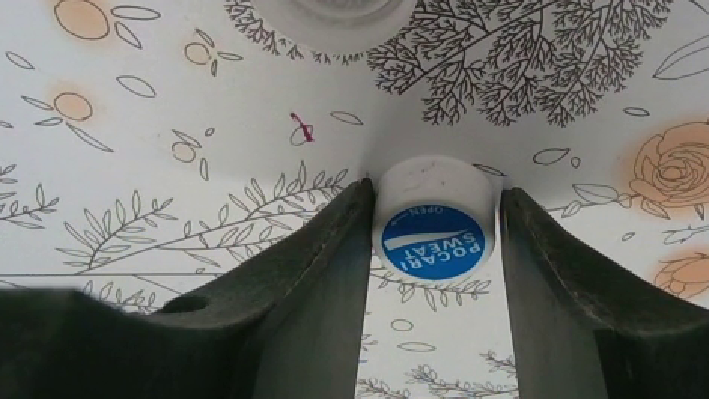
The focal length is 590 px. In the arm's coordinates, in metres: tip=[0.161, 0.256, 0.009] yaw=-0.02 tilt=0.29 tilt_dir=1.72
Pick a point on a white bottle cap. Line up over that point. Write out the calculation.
White bottle cap: pixel (434, 232)
Where the gripper would land: (435, 197)
Error right in the image ≈ 0.001 m
Error up in the image ≈ 0.002 m
Image right, in the arm's axes = (cos(yaw), sin(yaw)) = (cos(-0.02), sin(-0.02)) = (1.000, -0.020)
Image up, in the arm's axes = (-sin(yaw), cos(yaw)) = (0.020, 1.000)
Move = error right × image right + error up × image up = 0.001 × (1.000, -0.020) + 0.002 × (0.020, 1.000) = (0.001, 0.002) m
Target = tip + move = (0.161, 0.256) + (0.001, 0.002) = (0.162, 0.258) m
Length of the move = √(0.001² + 0.002²) = 0.002 m
Lined up to begin with (within 0.02 m)? 0.002 < 0.02, so yes
